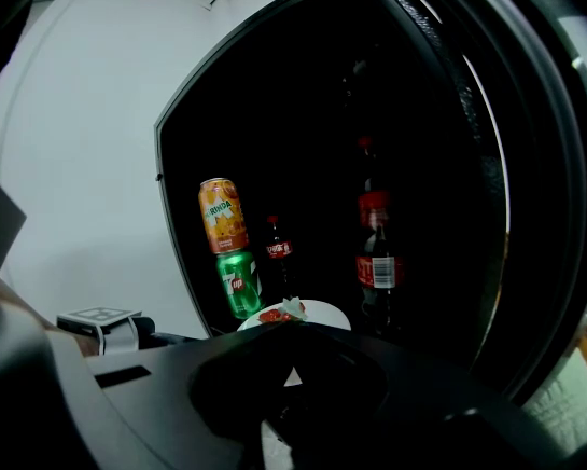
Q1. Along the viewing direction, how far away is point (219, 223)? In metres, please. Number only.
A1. 0.223

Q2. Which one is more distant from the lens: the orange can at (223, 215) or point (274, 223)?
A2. point (274, 223)

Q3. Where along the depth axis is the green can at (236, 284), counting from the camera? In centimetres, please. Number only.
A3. 23.4

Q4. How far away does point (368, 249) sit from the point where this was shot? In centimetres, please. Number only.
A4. 15.3

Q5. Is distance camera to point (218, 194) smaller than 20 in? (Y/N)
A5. Y.

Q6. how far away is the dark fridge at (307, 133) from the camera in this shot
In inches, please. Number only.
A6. 9.9

